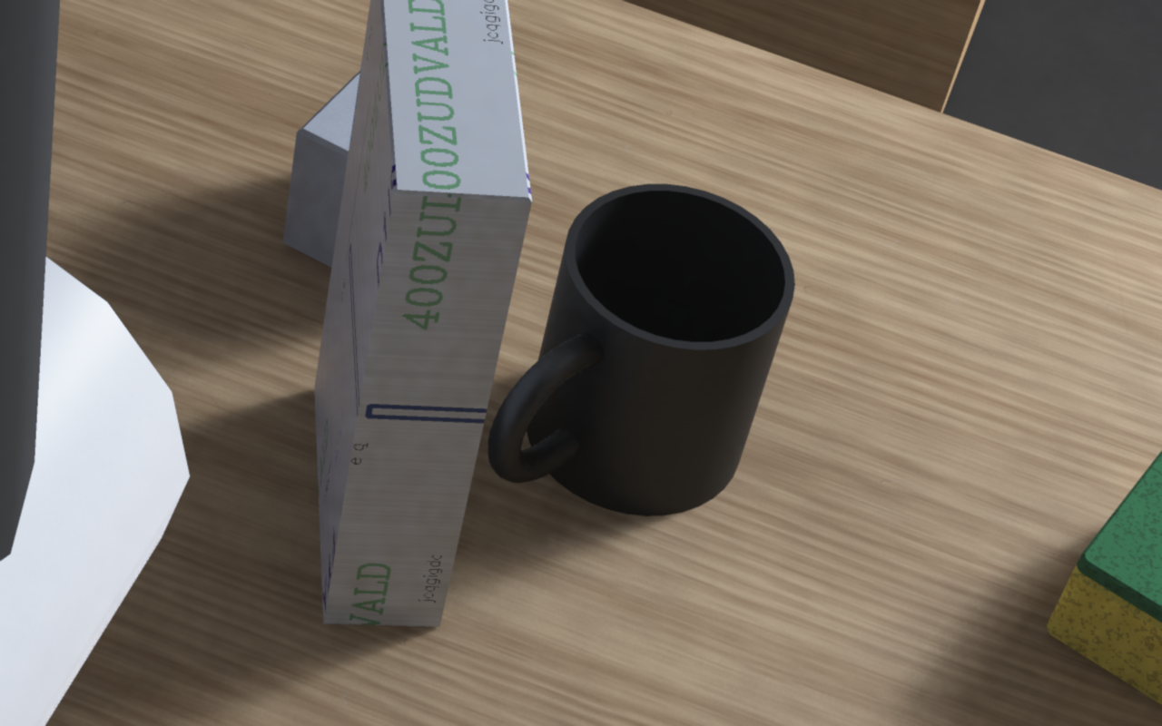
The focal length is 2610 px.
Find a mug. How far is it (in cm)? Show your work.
Location: (638, 386)
Edges: (595, 504), (698, 189)
Size in the image = sqrt((698 - 595)**2 + (504 - 189)**2) = 331 px
Physical size ~ 10.2 cm
Distance from the camera = focal length * physical size / size in the image = 2610 * 10.2 / 331 = 80.4 cm
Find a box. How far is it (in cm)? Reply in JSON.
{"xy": [416, 302], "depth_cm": 66.5}
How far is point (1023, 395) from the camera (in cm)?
87.6
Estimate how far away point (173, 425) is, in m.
0.536
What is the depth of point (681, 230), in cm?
81.3
